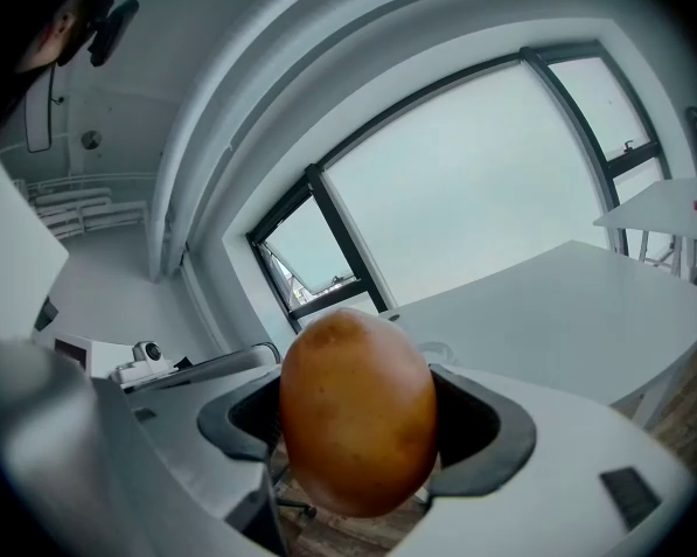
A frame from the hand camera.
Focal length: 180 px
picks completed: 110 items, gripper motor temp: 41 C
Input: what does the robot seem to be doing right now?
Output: It seems to be picking up or holding a roundish brown vegetable with its gripper.
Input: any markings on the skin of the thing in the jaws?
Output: Its smooth brown skin has a few small dark specks and some darker patches.
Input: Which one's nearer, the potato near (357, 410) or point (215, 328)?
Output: the potato near (357, 410)
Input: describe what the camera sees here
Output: A gripper with dark jaws holds a brown, potato-like object in a pale room with white tables, a big dark-framed window and white pipes along the ceiling.
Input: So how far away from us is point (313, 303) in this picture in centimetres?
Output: ~142.5cm
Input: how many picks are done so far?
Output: 110 items have been picked so far.
